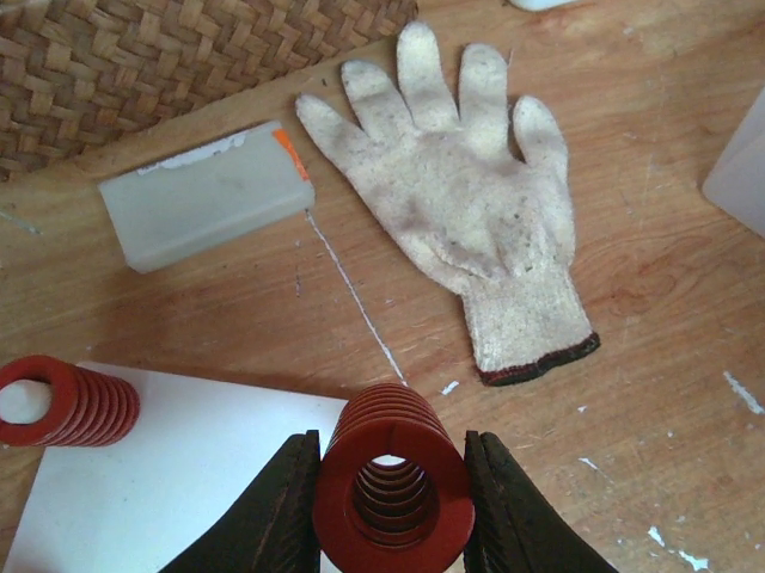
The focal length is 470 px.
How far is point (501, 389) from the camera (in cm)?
23.5
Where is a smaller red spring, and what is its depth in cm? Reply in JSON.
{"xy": [93, 408], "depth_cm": 16.7}
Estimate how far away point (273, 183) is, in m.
0.238
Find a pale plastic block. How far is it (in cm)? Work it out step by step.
Position in the image: (197, 199)
Endpoints: (116, 230), (299, 161)
Apparent size = √((299 - 116)² + (230 - 161)²) = 196 px
Physical size ≈ 9.6 cm
Depth = focal length × physical size / apparent size = 470 × 9.6 / 196 = 23.0 cm
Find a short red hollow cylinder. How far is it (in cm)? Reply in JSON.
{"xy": [397, 518], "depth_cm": 8.9}
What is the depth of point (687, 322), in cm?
25.4
